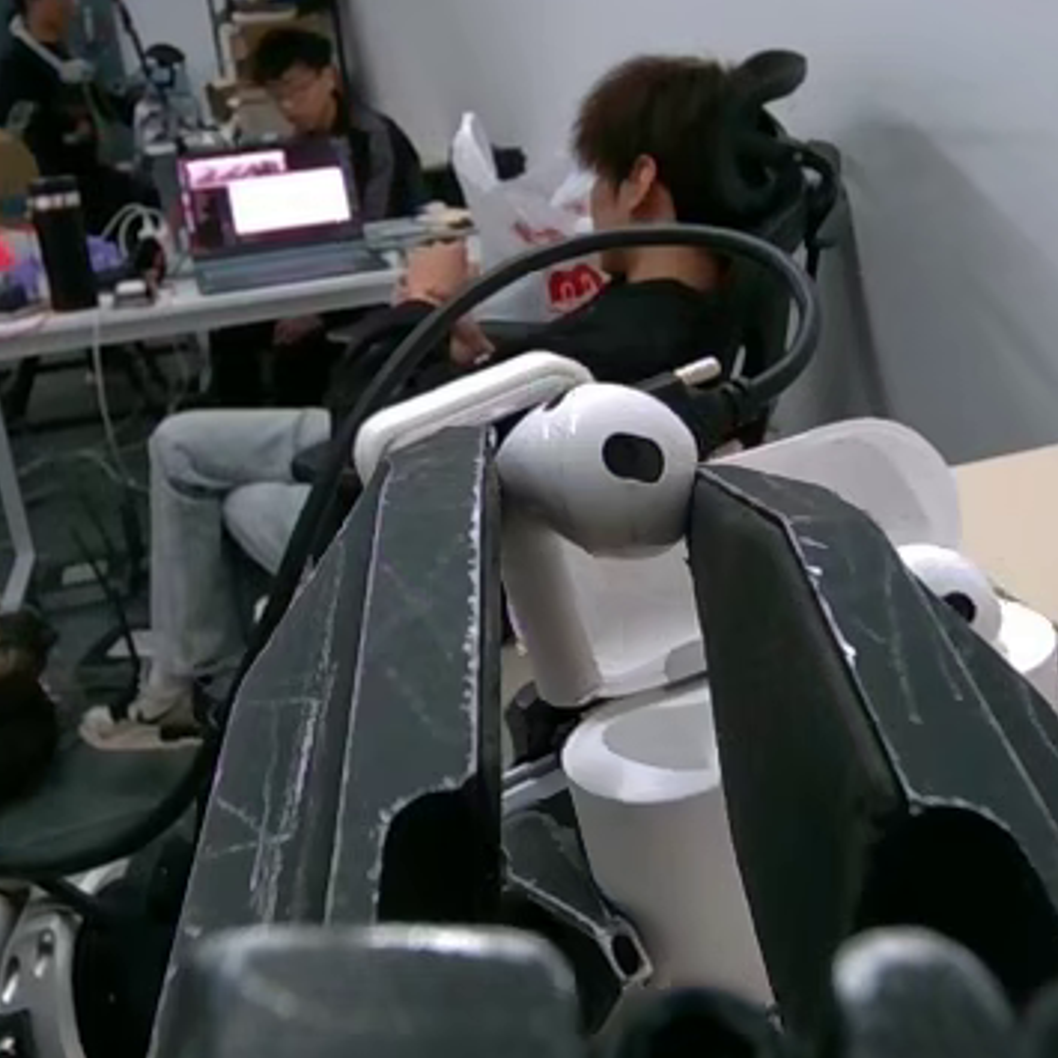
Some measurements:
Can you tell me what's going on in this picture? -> A dark gripper holds a white earbud between its two jaws in a room where people sit around a table with a laptop on it.
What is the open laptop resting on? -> A white table
How much is the width of the earbud at (600, 475)? Use millimetres. No need to be exact. -> 16 millimetres.
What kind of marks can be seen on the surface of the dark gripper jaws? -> They are covered in thin, light-coloured scratches and scuffs.
From where this photo was taken, how far away is the earbud at (600, 475)? Use millimetres. No need to be exact. -> 99 millimetres.
